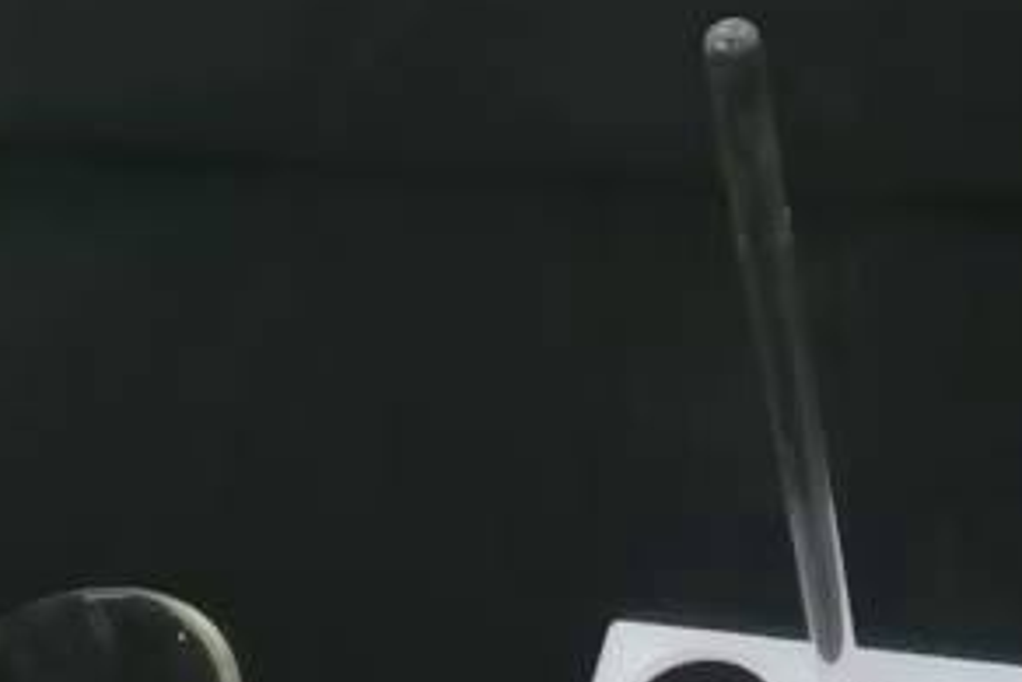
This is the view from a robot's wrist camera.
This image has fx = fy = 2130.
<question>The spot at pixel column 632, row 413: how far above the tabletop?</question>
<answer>0.0 cm</answer>
